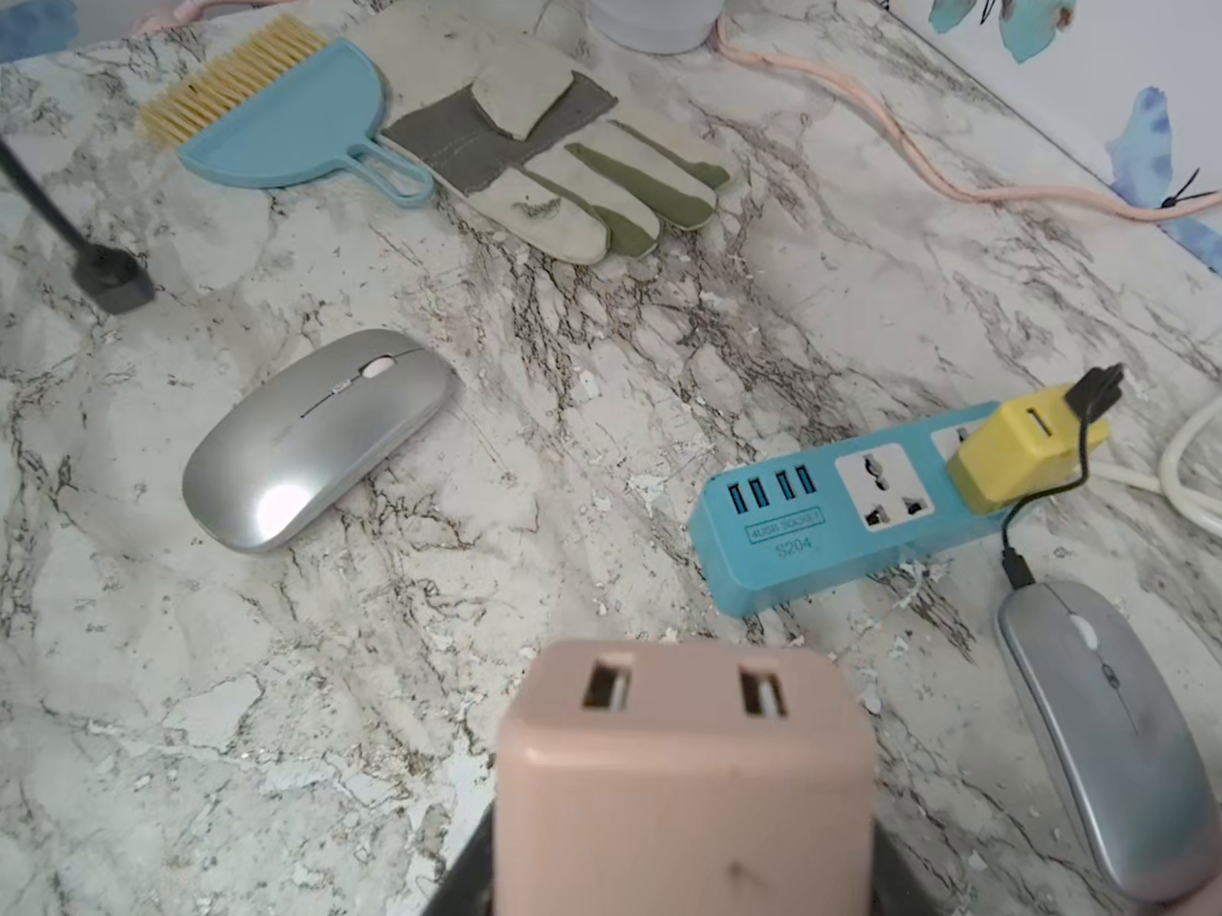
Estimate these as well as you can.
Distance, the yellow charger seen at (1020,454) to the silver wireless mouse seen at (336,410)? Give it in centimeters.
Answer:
26.9
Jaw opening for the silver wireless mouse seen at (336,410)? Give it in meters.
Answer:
0.057
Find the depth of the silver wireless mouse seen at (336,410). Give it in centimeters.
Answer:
26.7
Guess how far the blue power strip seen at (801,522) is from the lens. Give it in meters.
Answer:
0.263
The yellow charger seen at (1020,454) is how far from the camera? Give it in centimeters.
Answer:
24.2
